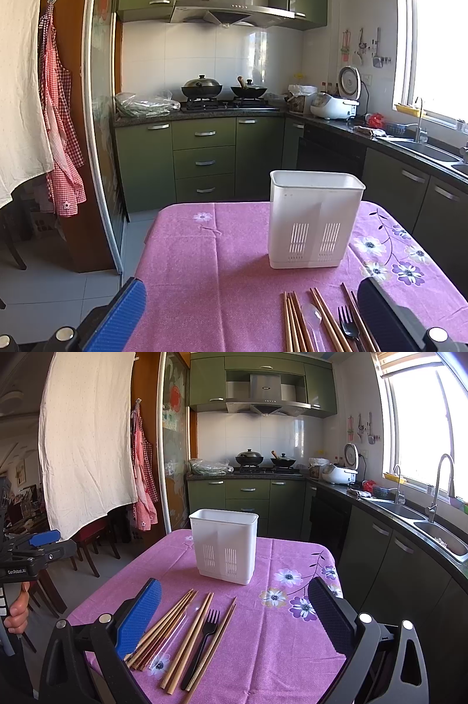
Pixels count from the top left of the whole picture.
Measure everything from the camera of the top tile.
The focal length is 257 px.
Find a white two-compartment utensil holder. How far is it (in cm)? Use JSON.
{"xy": [315, 220], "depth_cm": 38.6}
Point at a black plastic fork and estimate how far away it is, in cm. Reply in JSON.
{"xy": [350, 330], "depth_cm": 31.4}
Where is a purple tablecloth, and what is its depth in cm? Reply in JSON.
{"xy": [212, 289], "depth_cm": 38.5}
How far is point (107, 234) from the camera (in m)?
1.216
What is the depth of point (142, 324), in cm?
31.2
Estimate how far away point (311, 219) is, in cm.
38.4
